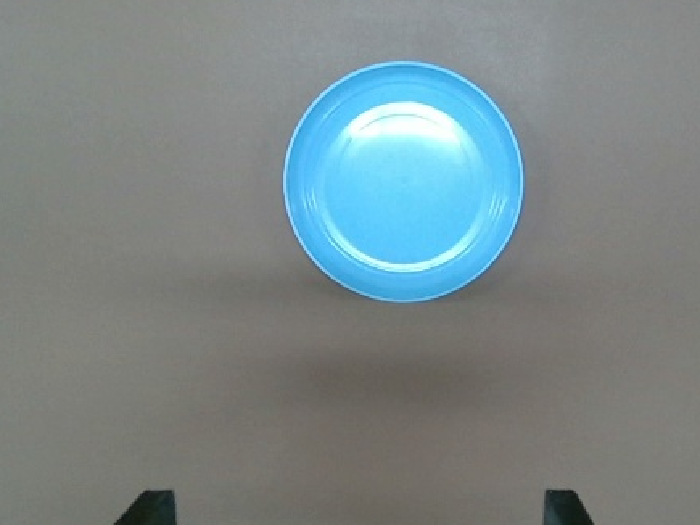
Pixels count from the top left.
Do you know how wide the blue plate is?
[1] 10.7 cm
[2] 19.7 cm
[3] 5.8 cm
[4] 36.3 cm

2

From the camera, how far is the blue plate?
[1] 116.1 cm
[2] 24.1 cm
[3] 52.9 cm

3

